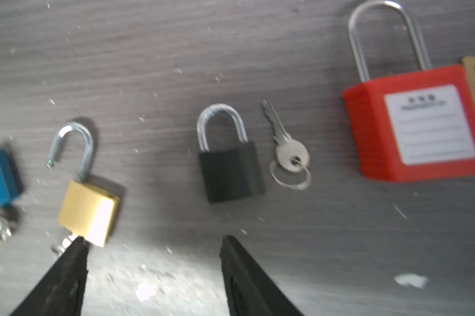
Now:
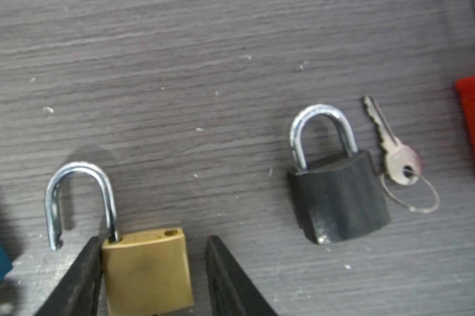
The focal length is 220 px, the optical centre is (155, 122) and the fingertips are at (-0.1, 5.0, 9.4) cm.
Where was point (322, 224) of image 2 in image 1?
[212, 189]
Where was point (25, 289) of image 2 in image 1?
[25, 214]
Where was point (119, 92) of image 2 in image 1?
[93, 92]
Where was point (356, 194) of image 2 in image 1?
[239, 170]
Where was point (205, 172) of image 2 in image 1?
[143, 149]
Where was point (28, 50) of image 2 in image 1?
[44, 64]
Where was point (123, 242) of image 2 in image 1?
[83, 184]
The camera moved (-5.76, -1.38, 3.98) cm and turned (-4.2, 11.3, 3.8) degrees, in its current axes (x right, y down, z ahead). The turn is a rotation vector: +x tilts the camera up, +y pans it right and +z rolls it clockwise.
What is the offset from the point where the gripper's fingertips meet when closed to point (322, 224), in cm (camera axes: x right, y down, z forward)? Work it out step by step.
Match in image 1: (212, 189)
Lens distortion: small
Corrected for the turn = (212, 189) rotated by (4.2, -11.3, -3.8) degrees = (170, 168)
Shift in x = 170 - 322 = -152 px
Pixels from centre = 170 - 155 = 15 px
Depth = (focal length × move right - pixels from centre × move ahead) / shift = (220 × (-5.76) - 15 × 3.98) / (-152) = (-1267.2 - 59.7) / (-152) = -1326.9 / (-152) = 8.7 cm
Right of the camera ≈ 6.7 cm
Down from the camera ≈ 3.8 cm
Offset = (right, down, depth) - fingertips = (6.7, 3.8, 8.7) - (-0.1, 5.0, 9.4) = (6.8, -1.2, -0.7) cm
Between the fingers? no
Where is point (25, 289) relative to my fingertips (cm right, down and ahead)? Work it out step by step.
Match in image 1: (25, 214)
Lens distortion: small
Corrected for the turn = (25, 214) rotated by (4.2, -11.3, -3.8) degrees = (-29, 218)
Shift in y = 218 - 289 = -71 px
Pixels from centre = 218 - 122 = 96 px
Depth = (focal length × move down - pixels from centre × move ahead) / shift = (220 × (-1.38) - 96 × 3.98) / (-71) = (-303.6 - 382.08) / (-71) = -685.68 / (-71) = 9.7 cm
Right of the camera ≈ -5.7 cm
Down from the camera ≈ 6.9 cm
Offset = (right, down, depth) - fingertips = (-5.7, 6.9, 9.7) - (-0.1, 5.0, 9.4) = (-5.6, 1.9, 0.3) cm
Between the fingers? no
